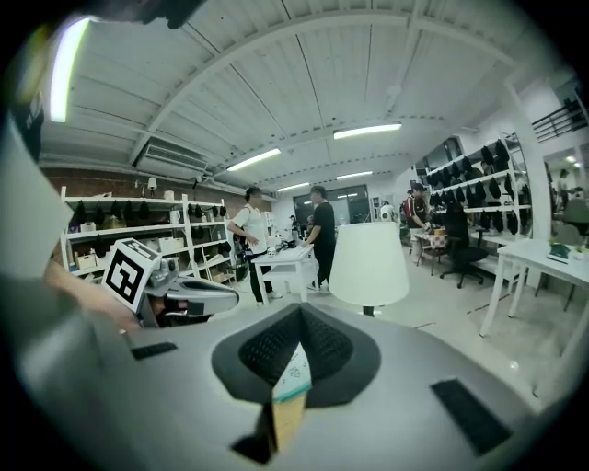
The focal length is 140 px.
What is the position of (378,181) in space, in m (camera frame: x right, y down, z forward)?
(3.040, -2.001, 4.733)

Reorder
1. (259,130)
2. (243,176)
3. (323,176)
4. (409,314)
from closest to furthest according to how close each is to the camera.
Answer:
1. (409,314)
2. (259,130)
3. (243,176)
4. (323,176)

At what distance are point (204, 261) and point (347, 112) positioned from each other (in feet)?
12.525

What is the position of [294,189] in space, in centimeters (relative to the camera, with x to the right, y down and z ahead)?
(-20.1, -163.7, 493.5)

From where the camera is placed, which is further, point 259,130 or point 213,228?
point 213,228

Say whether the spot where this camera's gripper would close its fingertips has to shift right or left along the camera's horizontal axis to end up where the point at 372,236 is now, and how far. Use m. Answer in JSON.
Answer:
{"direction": "right", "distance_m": 0.160}

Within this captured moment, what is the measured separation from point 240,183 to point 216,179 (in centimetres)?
92.0

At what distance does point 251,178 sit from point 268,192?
84.1 centimetres

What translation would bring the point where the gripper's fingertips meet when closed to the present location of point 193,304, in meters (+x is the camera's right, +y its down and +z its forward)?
(-0.137, 0.043, 0.043)

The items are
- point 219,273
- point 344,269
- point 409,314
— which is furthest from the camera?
point 219,273

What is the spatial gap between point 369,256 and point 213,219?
327.4cm

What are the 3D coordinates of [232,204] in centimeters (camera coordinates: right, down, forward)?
(-212.4, -91.9, 408.8)

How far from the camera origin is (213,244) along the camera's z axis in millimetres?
2759

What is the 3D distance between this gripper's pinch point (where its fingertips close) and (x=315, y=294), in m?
2.173

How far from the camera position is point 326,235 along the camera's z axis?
1852 millimetres

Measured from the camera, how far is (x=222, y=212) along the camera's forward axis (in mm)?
2979

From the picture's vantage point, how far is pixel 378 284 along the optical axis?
0.253 metres

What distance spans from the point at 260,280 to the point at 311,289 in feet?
3.383

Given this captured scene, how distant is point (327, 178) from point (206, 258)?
436.2 centimetres

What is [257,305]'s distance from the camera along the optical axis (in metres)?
1.929

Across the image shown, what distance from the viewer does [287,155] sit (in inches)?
130.52

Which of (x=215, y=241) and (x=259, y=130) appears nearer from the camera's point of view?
(x=259, y=130)

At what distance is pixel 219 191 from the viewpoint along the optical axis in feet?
11.996

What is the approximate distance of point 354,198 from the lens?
16.553ft

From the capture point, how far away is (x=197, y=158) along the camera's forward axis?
7.445 ft

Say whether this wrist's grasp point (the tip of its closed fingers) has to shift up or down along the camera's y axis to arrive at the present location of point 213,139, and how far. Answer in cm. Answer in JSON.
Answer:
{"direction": "up", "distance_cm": 181.6}

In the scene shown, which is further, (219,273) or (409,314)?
(219,273)
